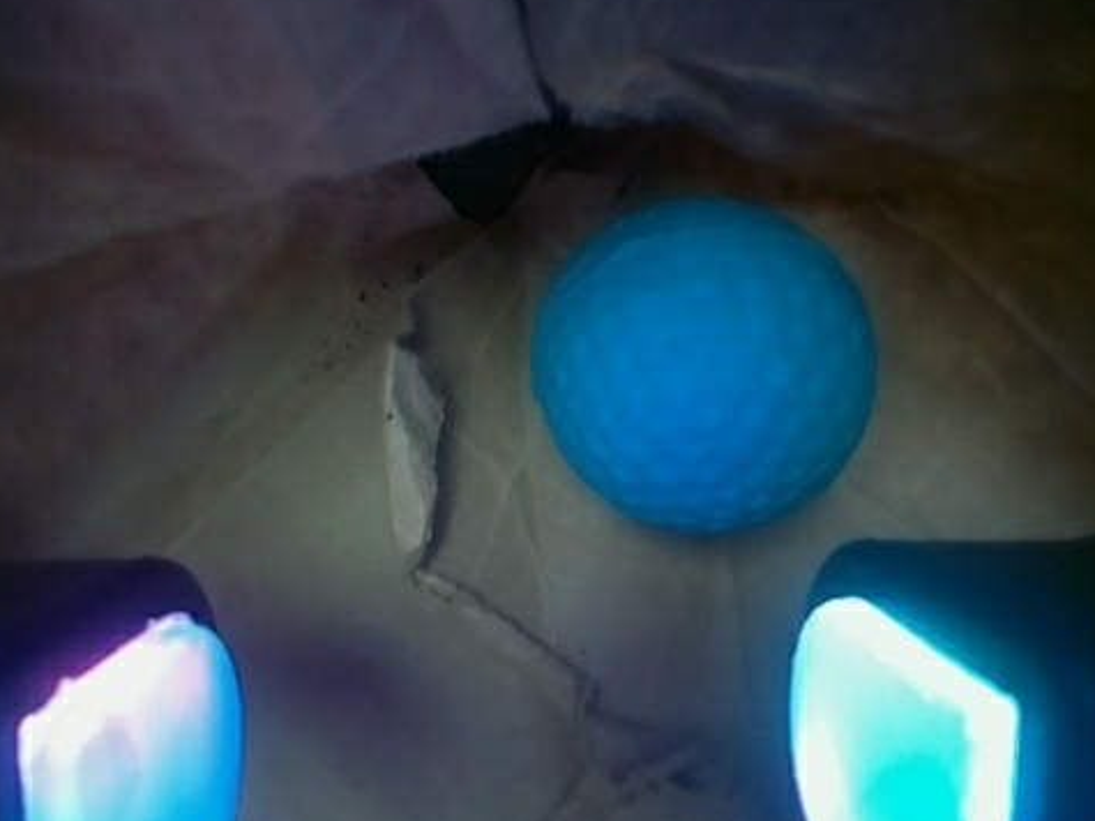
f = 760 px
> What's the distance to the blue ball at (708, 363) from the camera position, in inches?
That's 3.1 in.
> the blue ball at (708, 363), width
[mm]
roughly 38 mm
